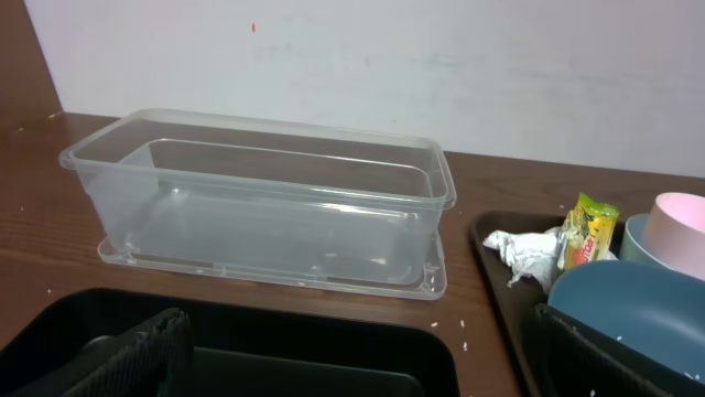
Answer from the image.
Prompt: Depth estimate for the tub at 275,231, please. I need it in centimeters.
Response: 30.9 centimeters

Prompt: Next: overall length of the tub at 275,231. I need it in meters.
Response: 0.295 meters

